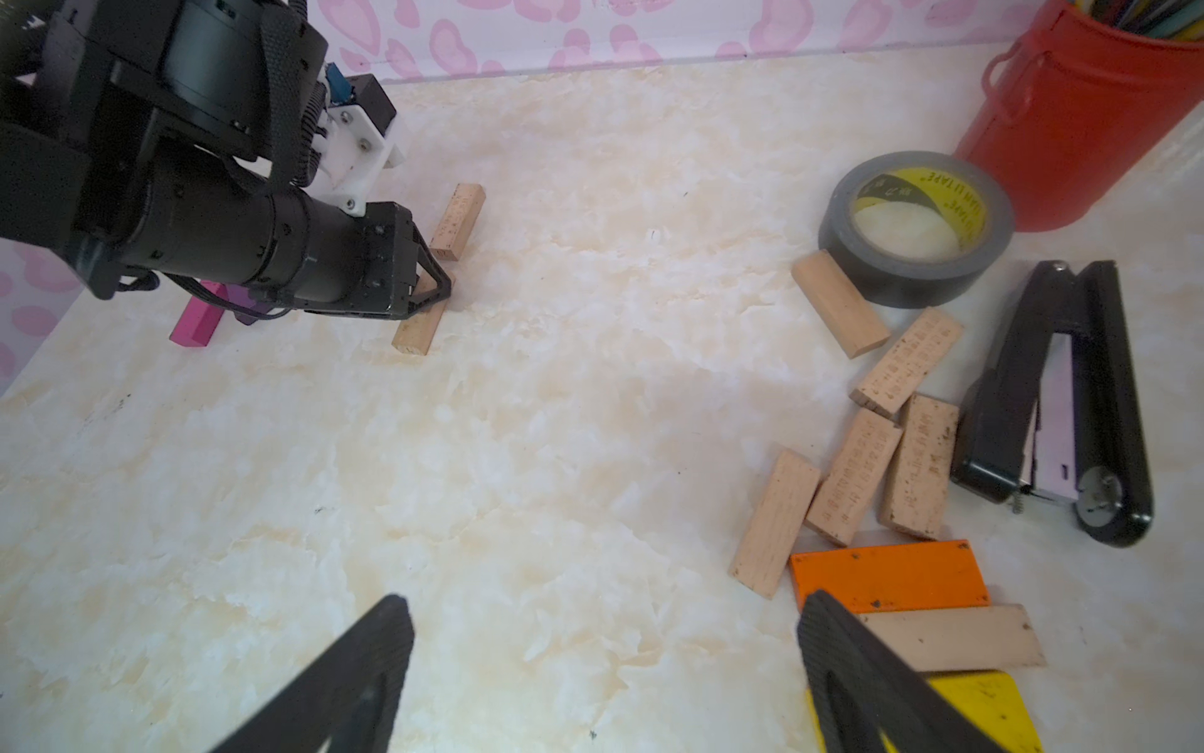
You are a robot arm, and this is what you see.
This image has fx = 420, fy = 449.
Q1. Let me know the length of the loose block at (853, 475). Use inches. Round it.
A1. approximately 3 in

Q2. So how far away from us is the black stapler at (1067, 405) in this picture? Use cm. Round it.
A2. approximately 23 cm

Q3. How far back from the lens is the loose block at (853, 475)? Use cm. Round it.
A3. approximately 25 cm

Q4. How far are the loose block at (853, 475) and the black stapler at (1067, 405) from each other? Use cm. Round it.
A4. approximately 12 cm

